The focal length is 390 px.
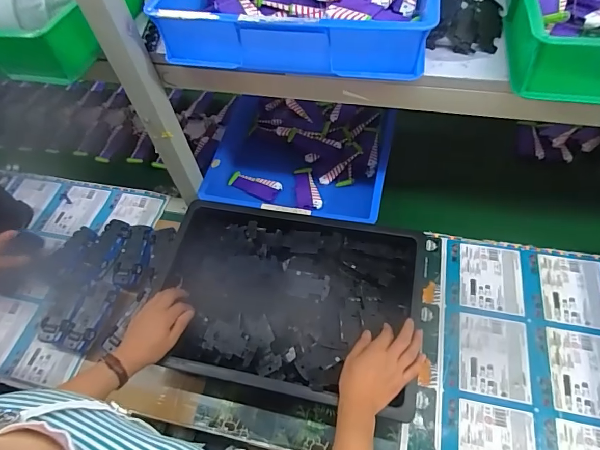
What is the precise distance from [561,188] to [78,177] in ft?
3.737

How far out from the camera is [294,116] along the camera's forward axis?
949mm

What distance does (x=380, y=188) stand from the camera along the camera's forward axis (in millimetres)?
882

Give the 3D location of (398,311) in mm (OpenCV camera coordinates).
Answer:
(162, 143, 649)

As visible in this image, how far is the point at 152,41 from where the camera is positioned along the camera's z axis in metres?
0.610

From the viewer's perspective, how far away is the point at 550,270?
735 millimetres

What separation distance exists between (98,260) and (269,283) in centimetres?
37.1

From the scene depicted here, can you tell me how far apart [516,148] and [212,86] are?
682 millimetres

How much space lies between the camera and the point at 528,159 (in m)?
0.894

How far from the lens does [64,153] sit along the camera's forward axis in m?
1.003

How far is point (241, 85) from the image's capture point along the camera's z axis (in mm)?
598

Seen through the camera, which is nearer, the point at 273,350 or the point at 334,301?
the point at 273,350

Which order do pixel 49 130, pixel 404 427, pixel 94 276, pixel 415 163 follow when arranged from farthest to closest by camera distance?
pixel 49 130, pixel 415 163, pixel 94 276, pixel 404 427

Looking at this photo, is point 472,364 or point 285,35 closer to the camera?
point 285,35

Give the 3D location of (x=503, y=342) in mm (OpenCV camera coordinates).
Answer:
(345, 200, 669)

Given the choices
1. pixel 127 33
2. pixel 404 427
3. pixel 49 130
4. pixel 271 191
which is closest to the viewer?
pixel 127 33

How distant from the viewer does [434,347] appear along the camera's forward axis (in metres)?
0.676

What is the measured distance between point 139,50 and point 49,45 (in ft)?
0.359

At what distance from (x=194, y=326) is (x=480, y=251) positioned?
1.788ft

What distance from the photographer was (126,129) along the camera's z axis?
103.0 centimetres

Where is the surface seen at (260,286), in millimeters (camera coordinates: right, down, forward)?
(-67, 103, 657)

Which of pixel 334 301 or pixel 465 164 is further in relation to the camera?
pixel 465 164

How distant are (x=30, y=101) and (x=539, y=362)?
1425mm
